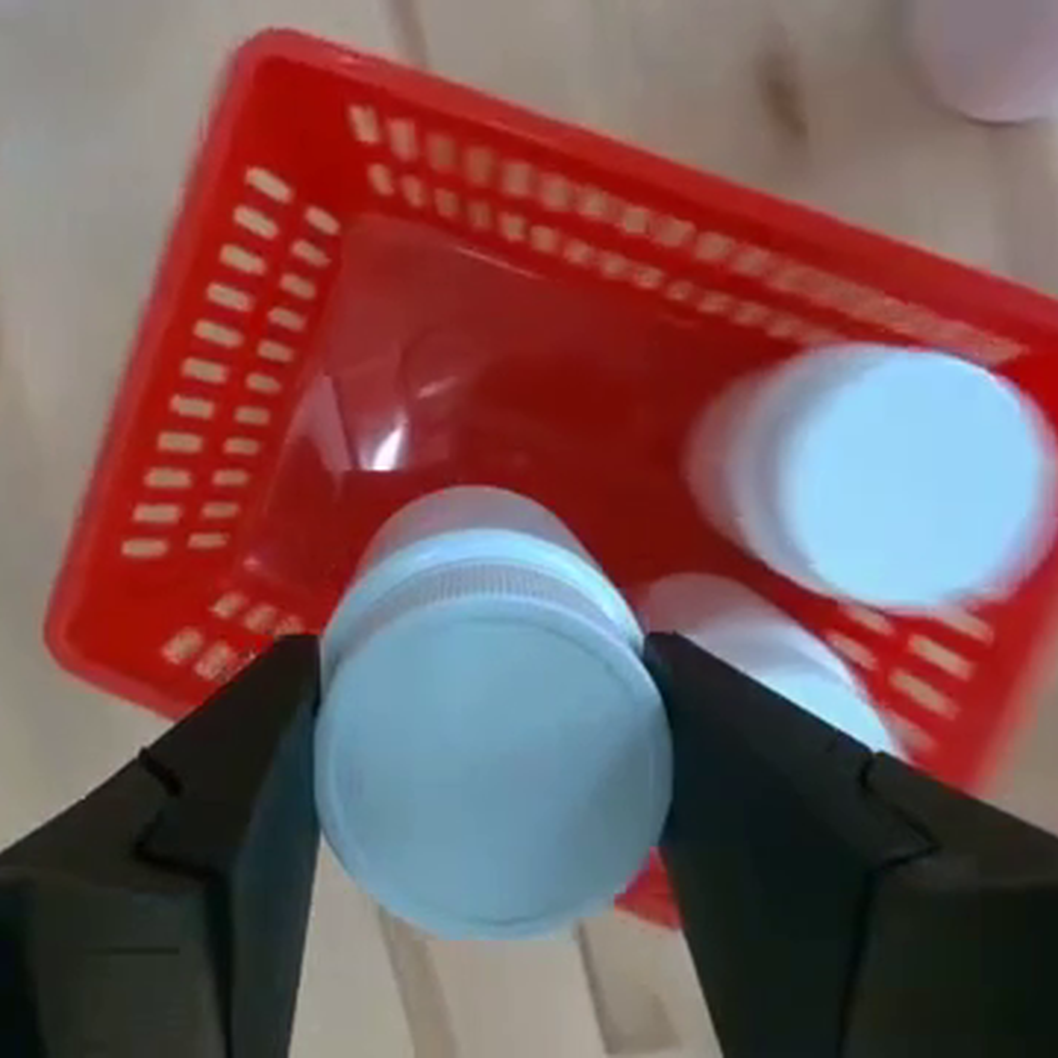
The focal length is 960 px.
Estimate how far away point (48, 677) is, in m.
0.229
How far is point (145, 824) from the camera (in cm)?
6.4
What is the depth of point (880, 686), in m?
0.170
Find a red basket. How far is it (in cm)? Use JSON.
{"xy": [468, 295], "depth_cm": 20.5}
